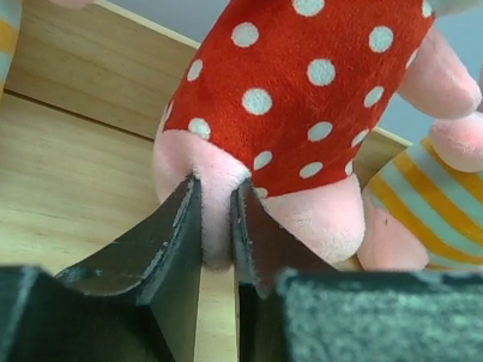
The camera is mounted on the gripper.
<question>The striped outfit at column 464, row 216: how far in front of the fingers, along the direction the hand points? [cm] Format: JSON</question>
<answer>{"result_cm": 3.2}</answer>
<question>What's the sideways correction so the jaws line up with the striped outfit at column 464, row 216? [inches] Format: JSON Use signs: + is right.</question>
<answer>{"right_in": 4.5}</answer>
